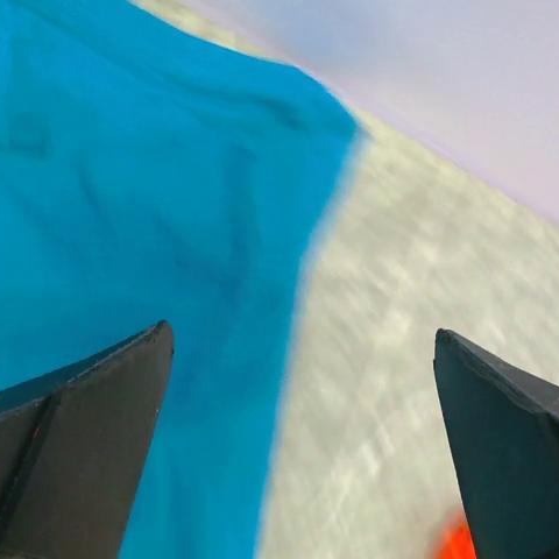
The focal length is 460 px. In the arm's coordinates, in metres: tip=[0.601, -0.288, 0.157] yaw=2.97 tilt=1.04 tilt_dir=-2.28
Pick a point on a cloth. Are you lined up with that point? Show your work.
Cloth: pixel (143, 171)
Going straight down, the gripper lands at: (154, 306)
Offset right in the image ≈ -0.006 m
Offset up in the image ≈ 0.071 m
Image right, in the arm's axes = (cos(yaw), sin(yaw)) = (cos(2.97), sin(2.97)) = (-0.985, 0.171)
Image up, in the arm's axes = (-sin(yaw), cos(yaw)) = (-0.171, -0.985)
Move = offset right × image right + offset up × image up = -0.006 × (-0.985, 0.171) + 0.071 × (-0.171, -0.985) = (-0.006, -0.071) m
New position = tip + move = (0.601, -0.288) + (-0.006, -0.071) = (0.595, -0.359) m
Length of the move = √((-0.006)² + (-0.071)²) = 0.071 m
Lined up (within 0.02 m)? 0.071 ≥ 0.02, so no
